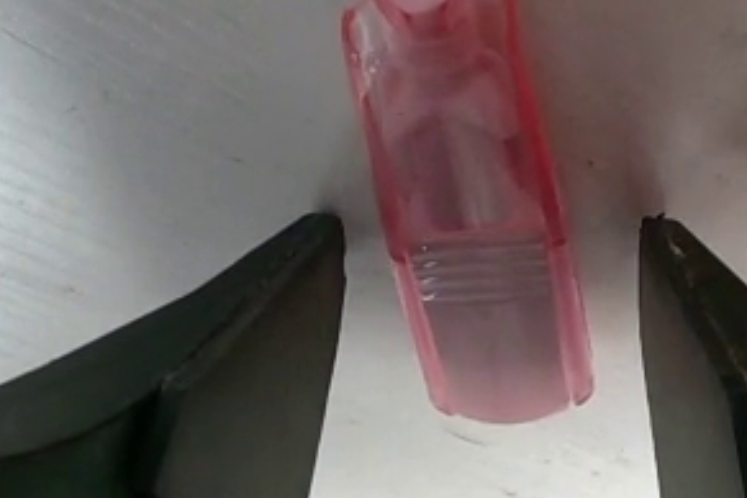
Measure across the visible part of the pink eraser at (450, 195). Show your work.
True span ≈ 2.4 cm
Opposite edges: (377, 211), (553, 173)
Span in the image = √((553 − 377)² + (211 − 173)²) = 180 px
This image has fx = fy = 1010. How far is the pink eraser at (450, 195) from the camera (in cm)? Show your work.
Distance from the camera = focal length × true span ÷ span in the image = 1010 × 2.4 ÷ 180 = 13.5 cm
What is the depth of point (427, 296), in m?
0.144
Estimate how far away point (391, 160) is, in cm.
13.0
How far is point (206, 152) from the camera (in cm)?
13.8
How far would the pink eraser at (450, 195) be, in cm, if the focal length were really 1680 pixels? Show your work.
Distance from the camera = focal length × true span ÷ span in the image = 1680 × 2.4 ÷ 180 = 22.4 cm
